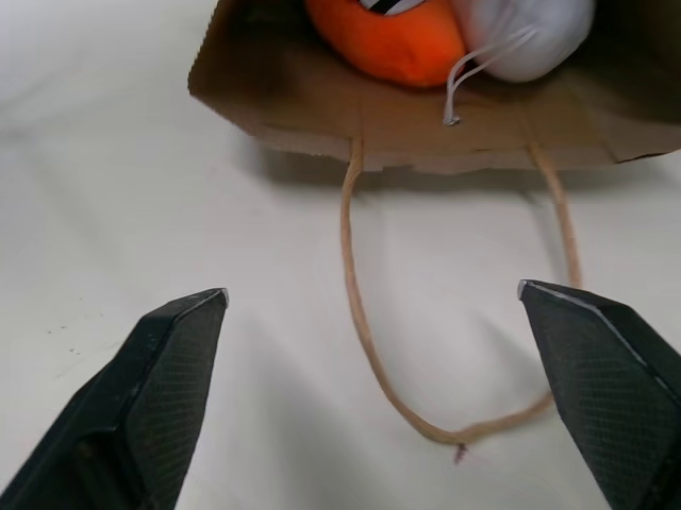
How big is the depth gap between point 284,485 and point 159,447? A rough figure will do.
0.05 m more distance.

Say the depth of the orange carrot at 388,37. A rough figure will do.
That's 0.18 m.

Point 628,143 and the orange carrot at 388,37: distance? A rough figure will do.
0.11 m

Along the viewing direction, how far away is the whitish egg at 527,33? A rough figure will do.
0.17 m from the camera.

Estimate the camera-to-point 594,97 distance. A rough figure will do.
Roughly 0.19 m.

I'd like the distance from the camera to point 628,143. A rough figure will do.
That's 0.17 m.

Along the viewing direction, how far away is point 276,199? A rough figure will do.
Maybe 0.18 m.

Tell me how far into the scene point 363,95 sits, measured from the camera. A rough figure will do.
Around 0.19 m.

